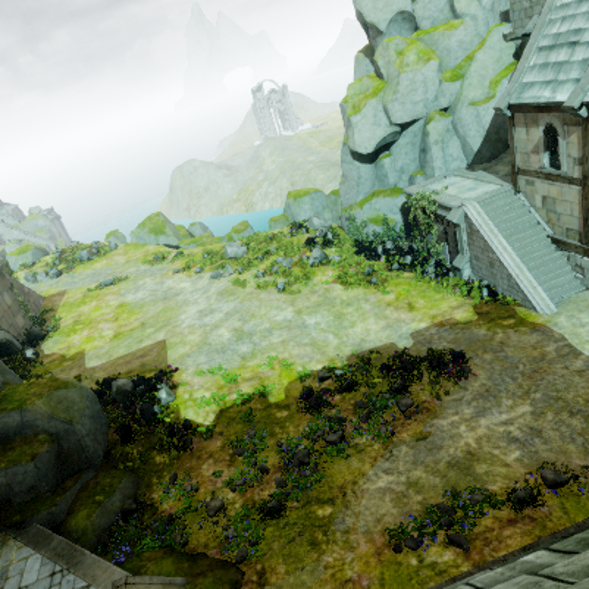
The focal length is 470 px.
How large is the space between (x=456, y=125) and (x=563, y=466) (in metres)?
19.4

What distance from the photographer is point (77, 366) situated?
25.2 m

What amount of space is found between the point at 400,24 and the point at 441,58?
3848 millimetres

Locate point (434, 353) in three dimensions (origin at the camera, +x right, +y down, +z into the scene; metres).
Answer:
(5.55, 2.42, 19.43)

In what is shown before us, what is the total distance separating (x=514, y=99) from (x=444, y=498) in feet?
53.5

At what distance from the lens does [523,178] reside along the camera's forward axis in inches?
880

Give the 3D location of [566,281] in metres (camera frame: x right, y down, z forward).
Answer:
(11.42, -0.50, 21.01)

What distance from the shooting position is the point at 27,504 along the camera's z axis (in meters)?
15.9

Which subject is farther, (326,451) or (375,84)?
(375,84)

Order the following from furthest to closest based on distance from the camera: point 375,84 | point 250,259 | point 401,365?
point 250,259 → point 375,84 → point 401,365

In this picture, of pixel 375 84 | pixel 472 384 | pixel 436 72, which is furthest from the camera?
pixel 375 84

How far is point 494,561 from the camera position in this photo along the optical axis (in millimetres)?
4186

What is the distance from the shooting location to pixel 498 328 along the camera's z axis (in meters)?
20.1

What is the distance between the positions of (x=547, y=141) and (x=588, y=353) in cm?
880

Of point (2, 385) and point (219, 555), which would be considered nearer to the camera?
point (219, 555)

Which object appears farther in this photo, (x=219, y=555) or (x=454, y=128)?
(x=454, y=128)

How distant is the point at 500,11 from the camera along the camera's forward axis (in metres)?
27.2

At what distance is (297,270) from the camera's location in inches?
1115

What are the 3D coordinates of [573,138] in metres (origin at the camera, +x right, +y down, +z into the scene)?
(10.46, -5.84, 19.00)

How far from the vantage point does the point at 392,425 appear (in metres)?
16.8

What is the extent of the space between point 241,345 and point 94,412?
24.9 ft

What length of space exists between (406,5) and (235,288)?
745 inches

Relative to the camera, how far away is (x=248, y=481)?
53.1ft
